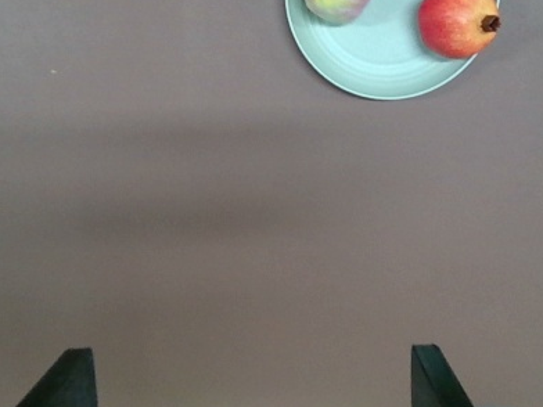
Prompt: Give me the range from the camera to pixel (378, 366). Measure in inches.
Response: 27.3

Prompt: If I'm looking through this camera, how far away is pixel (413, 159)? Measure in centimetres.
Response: 61.3

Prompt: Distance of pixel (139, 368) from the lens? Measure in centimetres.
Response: 72.7

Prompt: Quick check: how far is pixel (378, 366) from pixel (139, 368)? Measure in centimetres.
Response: 31.2

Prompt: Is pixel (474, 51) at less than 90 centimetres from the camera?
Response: yep

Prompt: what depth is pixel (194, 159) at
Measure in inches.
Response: 25.1

